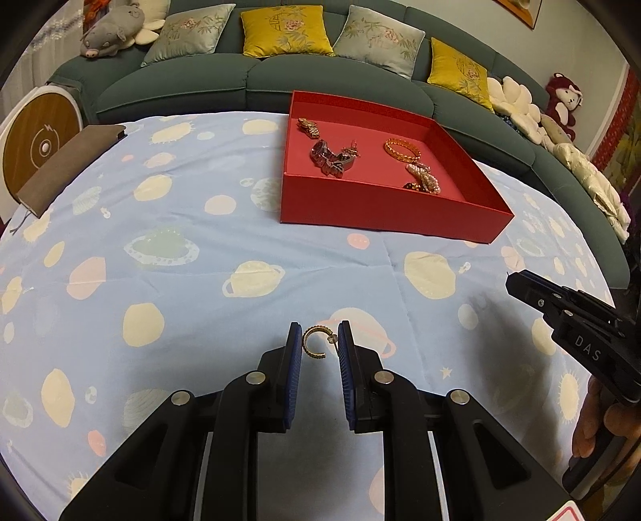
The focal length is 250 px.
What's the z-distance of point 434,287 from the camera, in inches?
7.7 in.
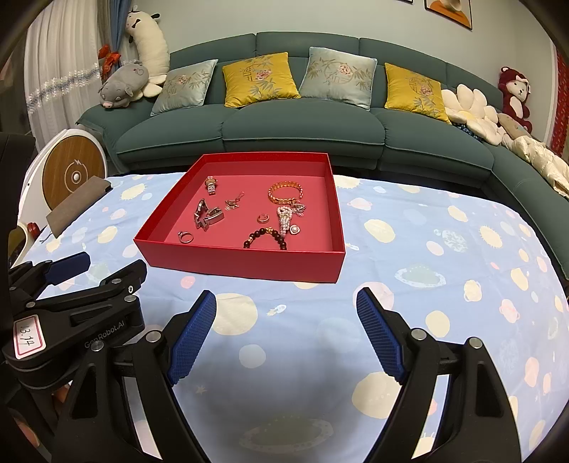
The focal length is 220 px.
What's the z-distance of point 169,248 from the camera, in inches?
8.5 in.
